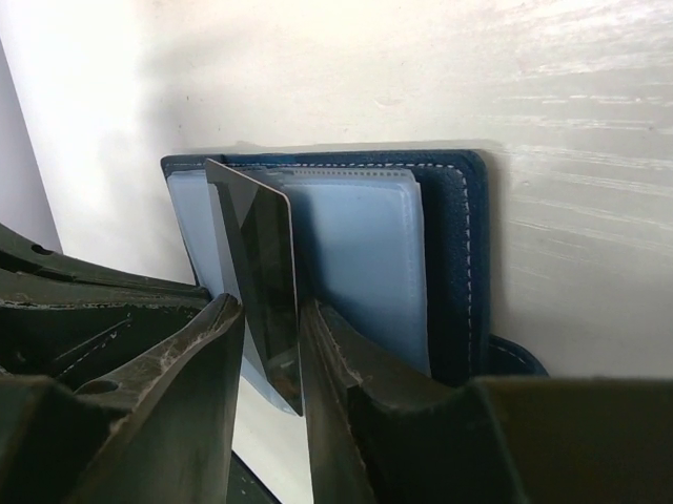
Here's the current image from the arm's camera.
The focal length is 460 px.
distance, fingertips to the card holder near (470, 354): 6.5 centimeters.
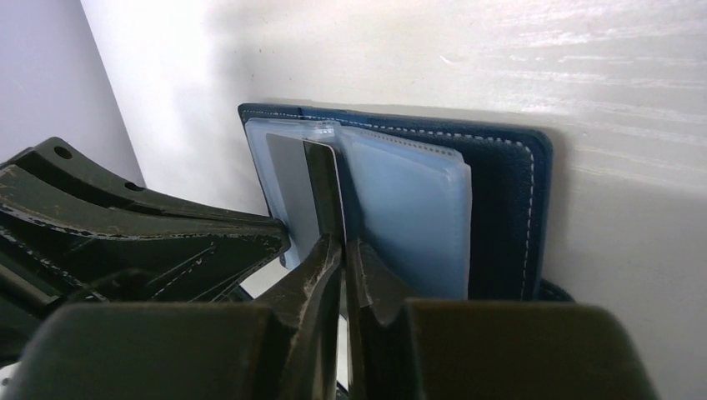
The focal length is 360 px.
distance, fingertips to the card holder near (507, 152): 7.8 centimeters.
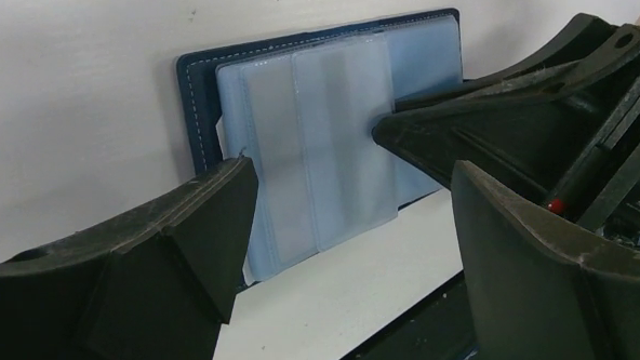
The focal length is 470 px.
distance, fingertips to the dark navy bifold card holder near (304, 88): 6.4 centimeters.
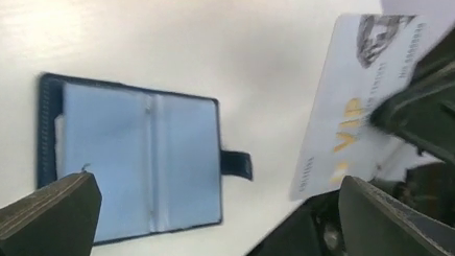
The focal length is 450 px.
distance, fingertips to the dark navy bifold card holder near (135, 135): 16.7 centimeters.
